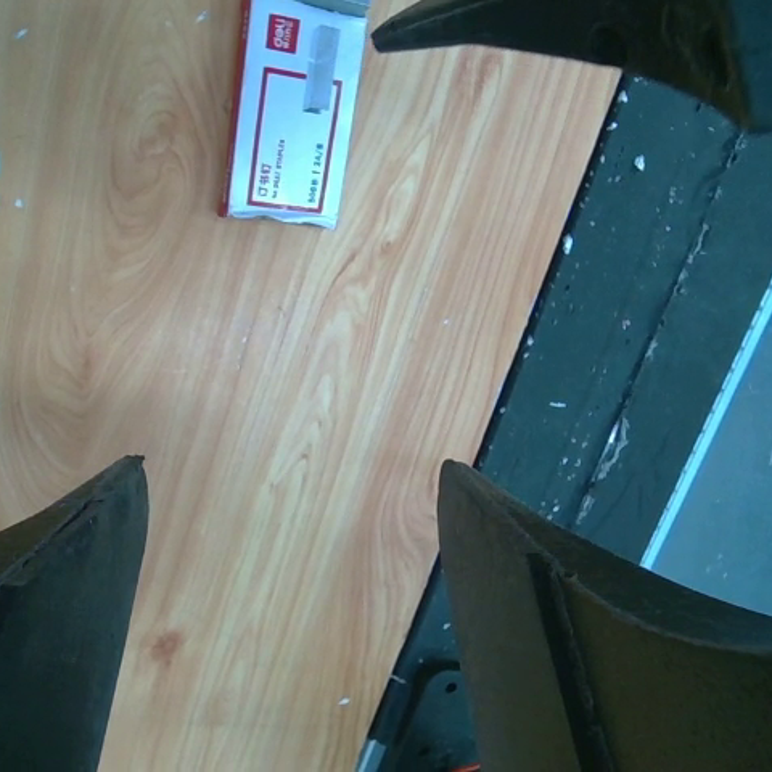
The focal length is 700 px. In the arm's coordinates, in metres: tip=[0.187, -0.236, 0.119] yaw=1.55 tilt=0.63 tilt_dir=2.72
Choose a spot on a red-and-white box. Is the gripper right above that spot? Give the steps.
Red-and-white box: pixel (301, 39)
Where the gripper would land: (204, 344)
Error right in the image ~ 0.030 m
Error up in the image ~ 0.101 m
Image right, in the arm's axes = (cos(yaw), sin(yaw)) = (cos(1.55), sin(1.55)) = (0.021, 1.000)
Image up, in the arm's axes = (-sin(yaw), cos(yaw)) = (-1.000, 0.021)
Move = error right * image right + error up * image up = 0.030 * (0.021, 1.000) + 0.101 * (-1.000, 0.021) = (-0.100, 0.032) m
Target = tip + move = (0.187, -0.236) + (-0.100, 0.032) = (0.087, -0.204) m
Length of the move = sqrt((-0.100)**2 + 0.032**2) = 0.105 m
Lined up (within 0.02 m)? 0.105 >= 0.02, so no
